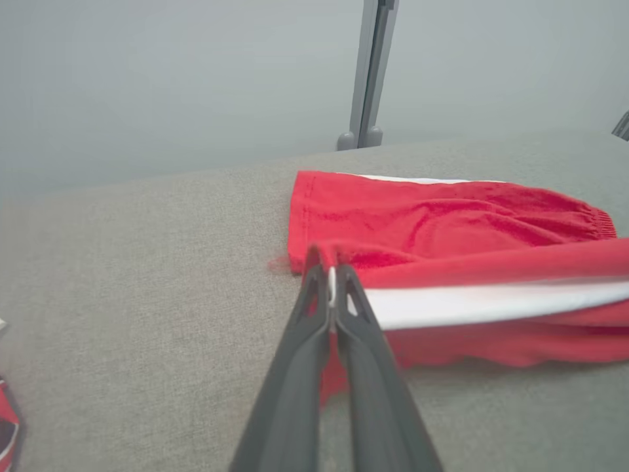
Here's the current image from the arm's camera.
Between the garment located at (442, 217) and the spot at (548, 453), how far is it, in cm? That's roughly 20.0 cm.
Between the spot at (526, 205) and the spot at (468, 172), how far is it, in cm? That's roughly 9.6 cm.
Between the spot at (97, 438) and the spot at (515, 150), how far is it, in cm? That's roughly 55.3 cm.
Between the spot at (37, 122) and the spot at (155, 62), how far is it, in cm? That's roughly 20.8 cm.
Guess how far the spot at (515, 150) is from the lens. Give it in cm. It's about 45.0 cm away.
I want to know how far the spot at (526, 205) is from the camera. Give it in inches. Its depth is about 12.4 in.
